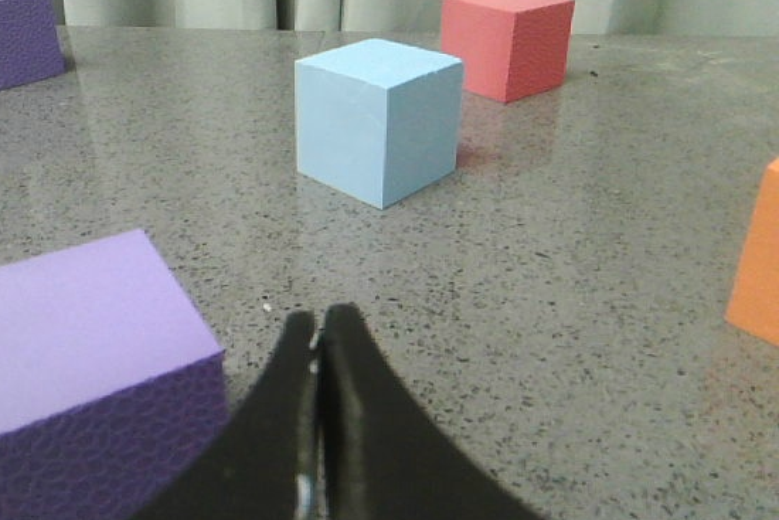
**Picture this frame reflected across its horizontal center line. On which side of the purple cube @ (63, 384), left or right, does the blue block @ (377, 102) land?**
right

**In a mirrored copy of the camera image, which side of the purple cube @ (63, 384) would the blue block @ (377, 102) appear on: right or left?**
left

